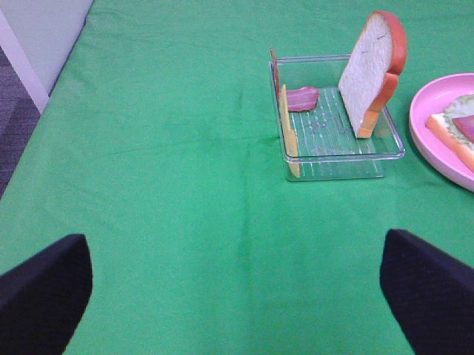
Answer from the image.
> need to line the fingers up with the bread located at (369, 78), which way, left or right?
right
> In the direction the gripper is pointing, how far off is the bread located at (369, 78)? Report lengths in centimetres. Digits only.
34.9
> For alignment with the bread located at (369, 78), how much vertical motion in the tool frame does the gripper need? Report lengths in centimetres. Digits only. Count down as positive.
-0.9
